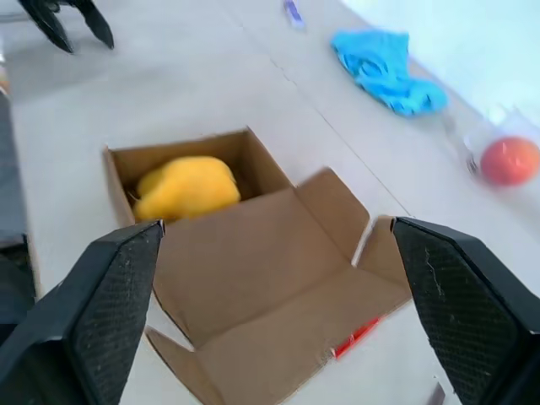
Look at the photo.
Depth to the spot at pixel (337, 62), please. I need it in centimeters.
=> 63.8 centimeters
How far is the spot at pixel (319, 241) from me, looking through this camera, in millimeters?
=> 306 millimeters
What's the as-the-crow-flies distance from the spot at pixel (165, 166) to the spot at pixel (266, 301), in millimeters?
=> 155 millimeters
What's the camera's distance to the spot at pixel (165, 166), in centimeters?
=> 31.2 centimeters
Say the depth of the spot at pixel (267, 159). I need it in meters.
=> 0.331 meters
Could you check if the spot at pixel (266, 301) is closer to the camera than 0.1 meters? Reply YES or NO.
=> NO
